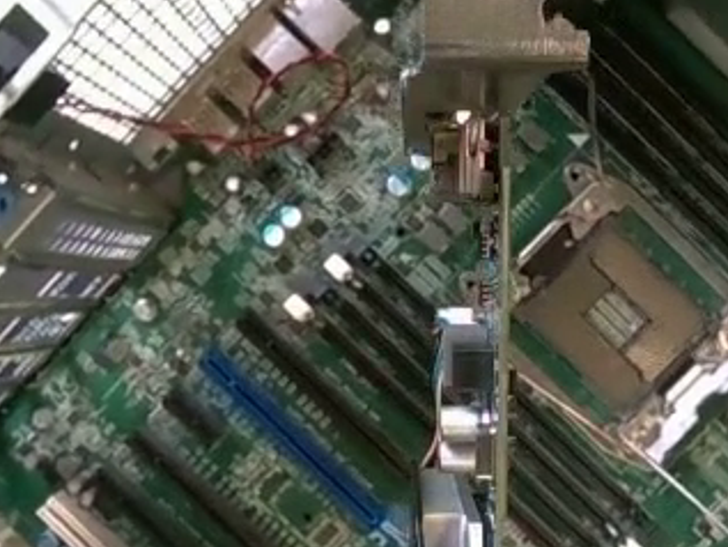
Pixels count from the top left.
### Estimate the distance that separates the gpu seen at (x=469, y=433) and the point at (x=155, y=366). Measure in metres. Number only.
0.214

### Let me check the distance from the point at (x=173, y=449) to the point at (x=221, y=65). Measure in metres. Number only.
0.140

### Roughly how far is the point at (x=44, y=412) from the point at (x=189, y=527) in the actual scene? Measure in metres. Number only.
0.071

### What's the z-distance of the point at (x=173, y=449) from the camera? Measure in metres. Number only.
0.338

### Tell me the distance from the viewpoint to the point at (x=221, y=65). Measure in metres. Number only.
0.317

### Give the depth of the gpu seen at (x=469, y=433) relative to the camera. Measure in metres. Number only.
0.155

